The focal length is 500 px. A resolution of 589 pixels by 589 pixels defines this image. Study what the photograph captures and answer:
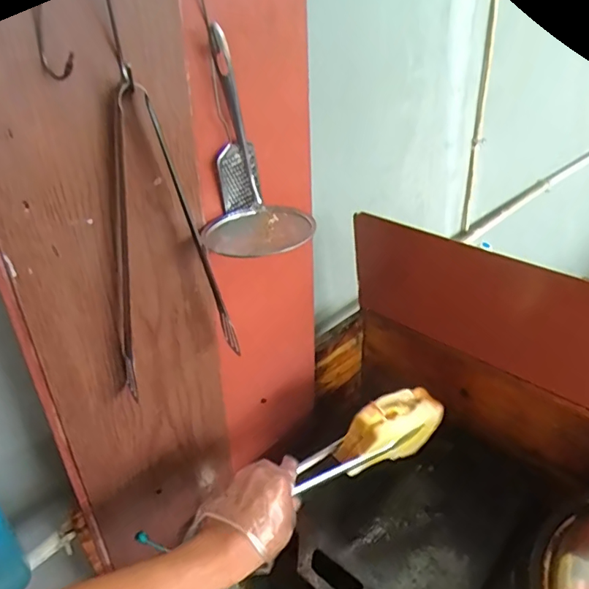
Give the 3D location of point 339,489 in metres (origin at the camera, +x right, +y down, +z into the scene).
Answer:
(0.072, 0.315, 0.808)

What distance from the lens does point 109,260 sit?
47.6 centimetres

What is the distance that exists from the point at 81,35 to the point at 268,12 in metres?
0.21

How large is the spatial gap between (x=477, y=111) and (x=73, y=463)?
1.02 m

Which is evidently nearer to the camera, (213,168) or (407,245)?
(213,168)

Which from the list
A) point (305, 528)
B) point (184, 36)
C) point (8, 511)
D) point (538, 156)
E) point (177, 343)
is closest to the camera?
point (184, 36)

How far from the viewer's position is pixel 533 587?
51.0 cm

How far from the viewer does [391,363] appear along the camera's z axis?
894mm

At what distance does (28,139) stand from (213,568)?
1.343ft

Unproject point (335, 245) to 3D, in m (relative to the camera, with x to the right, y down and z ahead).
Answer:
(0.075, -0.088, 0.906)

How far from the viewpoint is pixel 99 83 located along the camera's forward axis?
423 millimetres

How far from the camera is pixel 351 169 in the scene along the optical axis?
0.83 metres

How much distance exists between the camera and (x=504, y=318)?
0.84m

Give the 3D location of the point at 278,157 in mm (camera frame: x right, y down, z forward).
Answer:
(-19, -162, 594)

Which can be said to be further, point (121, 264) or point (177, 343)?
point (177, 343)

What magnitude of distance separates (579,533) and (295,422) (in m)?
0.44

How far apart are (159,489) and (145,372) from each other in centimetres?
19.9

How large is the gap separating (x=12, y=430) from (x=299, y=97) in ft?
1.69

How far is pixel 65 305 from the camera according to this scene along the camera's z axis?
470mm

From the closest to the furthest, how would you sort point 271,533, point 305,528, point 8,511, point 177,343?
point 271,533 < point 177,343 < point 8,511 < point 305,528

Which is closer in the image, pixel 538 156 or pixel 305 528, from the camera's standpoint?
pixel 305 528

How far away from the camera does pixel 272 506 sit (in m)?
0.52

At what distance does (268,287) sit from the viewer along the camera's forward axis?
63.0 centimetres
